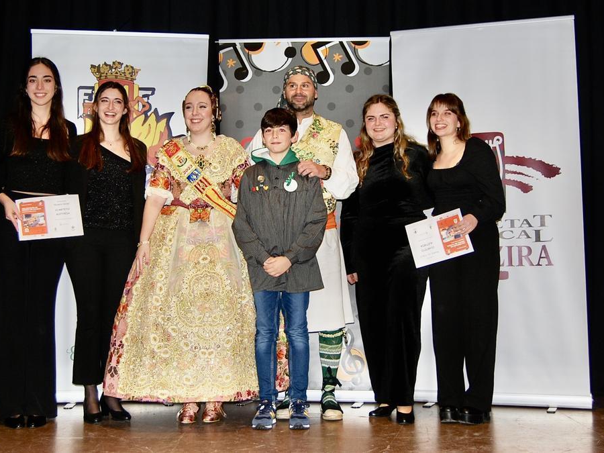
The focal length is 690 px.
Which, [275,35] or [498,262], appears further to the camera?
[275,35]

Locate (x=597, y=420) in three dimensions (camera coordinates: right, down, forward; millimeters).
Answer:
(1441, 947, 3428)

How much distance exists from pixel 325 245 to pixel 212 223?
60 centimetres

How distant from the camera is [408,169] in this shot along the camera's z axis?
331 cm

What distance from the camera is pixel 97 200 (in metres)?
3.27

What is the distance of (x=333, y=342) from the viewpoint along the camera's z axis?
346cm

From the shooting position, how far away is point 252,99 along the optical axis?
4.13m

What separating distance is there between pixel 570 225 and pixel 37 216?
2.75 m

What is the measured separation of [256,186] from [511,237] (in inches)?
61.5

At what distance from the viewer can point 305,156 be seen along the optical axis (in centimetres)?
343

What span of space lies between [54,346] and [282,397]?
1272mm

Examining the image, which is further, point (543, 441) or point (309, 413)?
point (309, 413)

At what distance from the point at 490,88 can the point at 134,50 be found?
2.08 meters

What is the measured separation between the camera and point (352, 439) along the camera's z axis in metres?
2.91

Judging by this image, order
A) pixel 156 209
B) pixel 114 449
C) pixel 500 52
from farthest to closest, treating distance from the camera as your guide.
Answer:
1. pixel 500 52
2. pixel 156 209
3. pixel 114 449

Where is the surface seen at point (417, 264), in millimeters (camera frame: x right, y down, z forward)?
(523, 171, 3163)

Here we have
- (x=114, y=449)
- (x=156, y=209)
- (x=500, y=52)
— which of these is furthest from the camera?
(x=500, y=52)

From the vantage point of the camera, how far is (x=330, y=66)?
13.4 ft

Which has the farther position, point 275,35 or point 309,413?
point 275,35

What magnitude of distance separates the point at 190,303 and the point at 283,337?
0.62 metres

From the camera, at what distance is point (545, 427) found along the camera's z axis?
3.22m

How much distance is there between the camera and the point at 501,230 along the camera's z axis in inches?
152

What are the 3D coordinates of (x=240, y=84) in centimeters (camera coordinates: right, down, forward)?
(-37, -85, 413)
